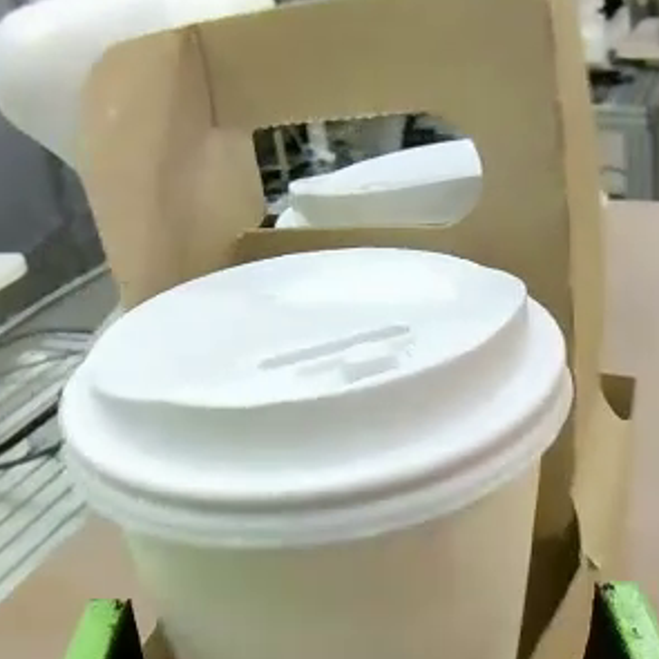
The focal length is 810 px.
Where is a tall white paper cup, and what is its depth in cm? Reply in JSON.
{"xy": [309, 434], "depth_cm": 10.8}
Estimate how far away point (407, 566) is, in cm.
11.8
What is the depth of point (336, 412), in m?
0.11
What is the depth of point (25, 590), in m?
0.36
